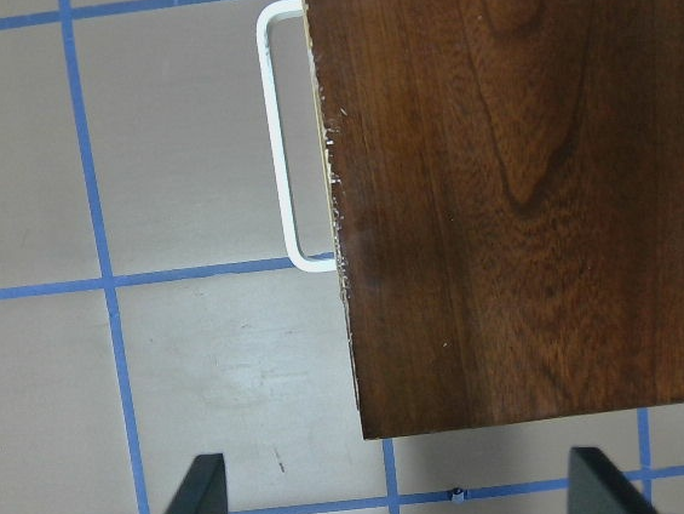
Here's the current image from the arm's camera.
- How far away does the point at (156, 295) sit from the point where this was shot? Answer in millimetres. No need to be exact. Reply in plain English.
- 522 mm, roughly.
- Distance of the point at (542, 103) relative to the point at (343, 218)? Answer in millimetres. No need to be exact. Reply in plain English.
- About 119 mm.
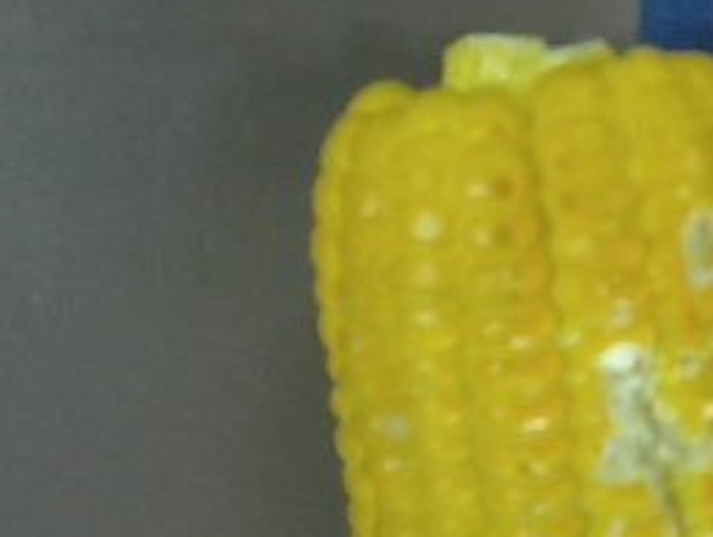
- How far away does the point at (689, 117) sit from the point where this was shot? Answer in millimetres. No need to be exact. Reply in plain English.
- 134 mm, roughly.
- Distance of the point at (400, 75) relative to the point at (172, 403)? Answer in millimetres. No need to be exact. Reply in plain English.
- About 52 mm.
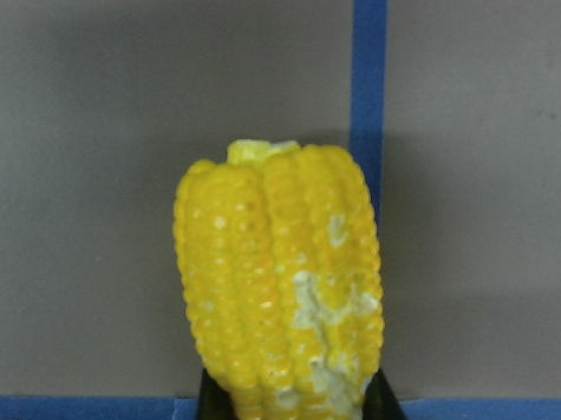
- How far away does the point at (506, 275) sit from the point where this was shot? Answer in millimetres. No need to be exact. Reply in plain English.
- 176 mm, roughly.
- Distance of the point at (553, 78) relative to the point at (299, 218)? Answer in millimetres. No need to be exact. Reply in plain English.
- About 96 mm.
